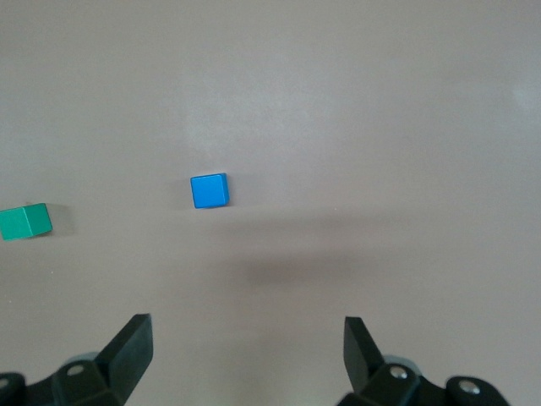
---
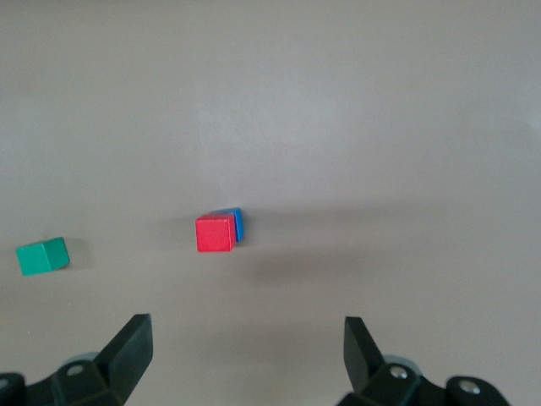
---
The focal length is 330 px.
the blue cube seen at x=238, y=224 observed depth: 0.527 m
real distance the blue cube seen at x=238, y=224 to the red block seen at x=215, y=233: 0.067 m
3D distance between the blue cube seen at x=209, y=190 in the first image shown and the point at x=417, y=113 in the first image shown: 0.364 m
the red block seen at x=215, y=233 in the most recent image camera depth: 0.466 m
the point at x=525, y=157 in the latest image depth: 0.531 m
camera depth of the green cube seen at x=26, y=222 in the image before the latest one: 0.524 m
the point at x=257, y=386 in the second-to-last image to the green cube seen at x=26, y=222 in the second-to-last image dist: 0.491 m
